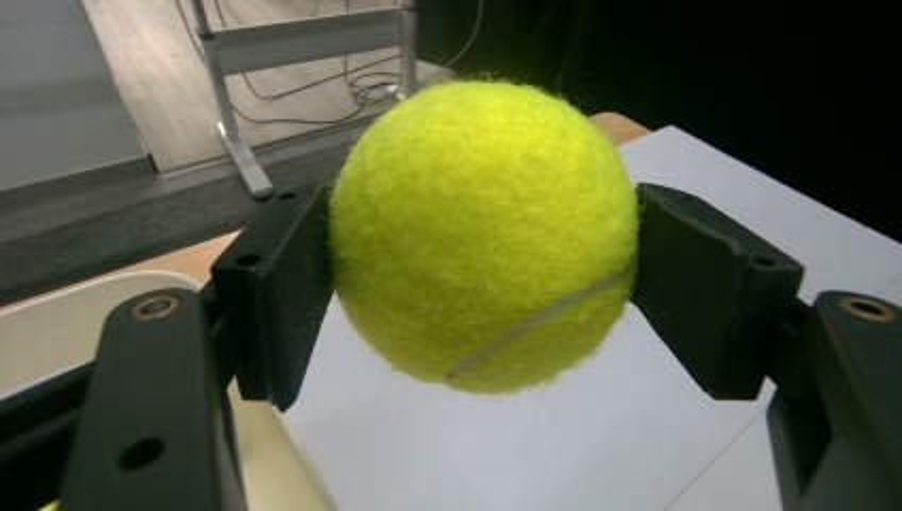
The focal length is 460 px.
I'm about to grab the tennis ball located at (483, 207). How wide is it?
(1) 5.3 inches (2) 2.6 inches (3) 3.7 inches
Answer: (2) 2.6 inches
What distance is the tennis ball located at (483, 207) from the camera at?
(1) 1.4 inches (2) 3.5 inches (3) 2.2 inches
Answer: (2) 3.5 inches
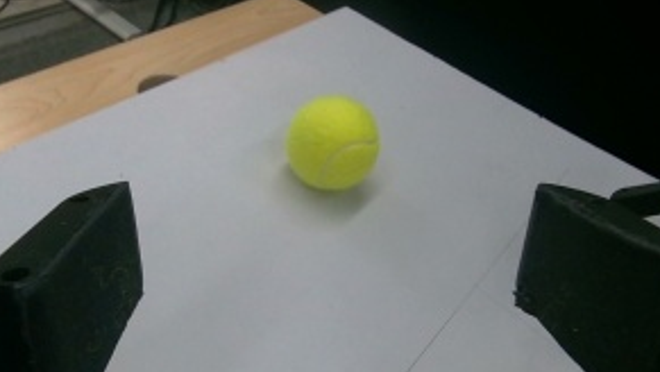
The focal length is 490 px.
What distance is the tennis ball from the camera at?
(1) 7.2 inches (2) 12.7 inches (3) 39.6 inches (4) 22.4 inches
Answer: (2) 12.7 inches
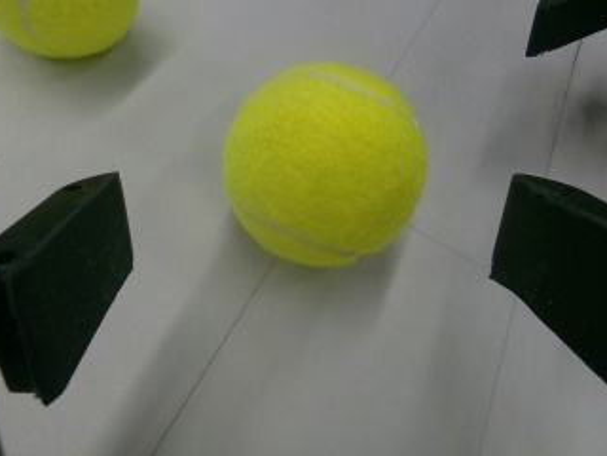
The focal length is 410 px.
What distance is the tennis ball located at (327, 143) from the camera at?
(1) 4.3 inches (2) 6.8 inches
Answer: (1) 4.3 inches
